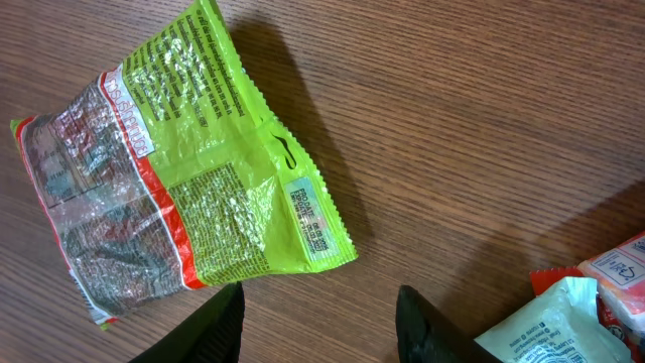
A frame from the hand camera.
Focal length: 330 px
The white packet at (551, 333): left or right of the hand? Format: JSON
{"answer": "right"}

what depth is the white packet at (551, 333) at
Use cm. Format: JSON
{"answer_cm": 12.3}

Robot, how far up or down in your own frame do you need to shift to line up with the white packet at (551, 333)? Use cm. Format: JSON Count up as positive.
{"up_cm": -3.3}

